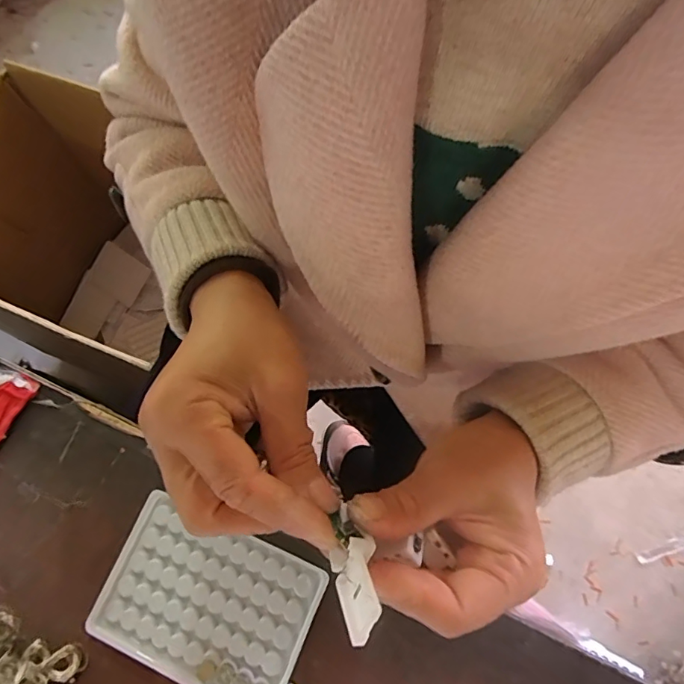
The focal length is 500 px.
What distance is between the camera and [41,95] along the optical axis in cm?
78.4

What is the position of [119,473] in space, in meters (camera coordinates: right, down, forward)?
(-0.156, 0.092, 0.339)

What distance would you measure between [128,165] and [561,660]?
41.1 centimetres

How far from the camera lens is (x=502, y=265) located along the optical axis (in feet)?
0.742

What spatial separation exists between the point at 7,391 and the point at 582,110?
0.390m

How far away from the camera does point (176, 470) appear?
0.667ft

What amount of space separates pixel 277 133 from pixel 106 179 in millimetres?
933

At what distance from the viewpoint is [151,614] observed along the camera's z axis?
31.0 cm

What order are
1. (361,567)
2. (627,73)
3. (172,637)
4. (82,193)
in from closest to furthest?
(627,73) < (361,567) < (172,637) < (82,193)

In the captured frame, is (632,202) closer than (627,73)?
No

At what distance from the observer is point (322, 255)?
23.3 centimetres

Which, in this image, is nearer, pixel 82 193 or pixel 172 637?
pixel 172 637

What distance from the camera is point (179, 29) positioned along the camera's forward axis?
196 millimetres

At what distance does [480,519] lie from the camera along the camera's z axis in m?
0.225

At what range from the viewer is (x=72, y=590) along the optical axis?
0.325 metres

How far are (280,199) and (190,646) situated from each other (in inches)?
10.89

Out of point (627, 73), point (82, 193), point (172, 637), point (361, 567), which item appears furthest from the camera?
point (82, 193)

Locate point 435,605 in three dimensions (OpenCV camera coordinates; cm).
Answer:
(3.7, 10.5, 19.9)

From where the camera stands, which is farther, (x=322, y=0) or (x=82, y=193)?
(x=82, y=193)

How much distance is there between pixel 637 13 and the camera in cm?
16.0

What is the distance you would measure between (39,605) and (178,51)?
1.138ft

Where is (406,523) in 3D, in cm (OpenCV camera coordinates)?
(2.7, 7.7, 21.0)

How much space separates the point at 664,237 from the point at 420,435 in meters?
0.287
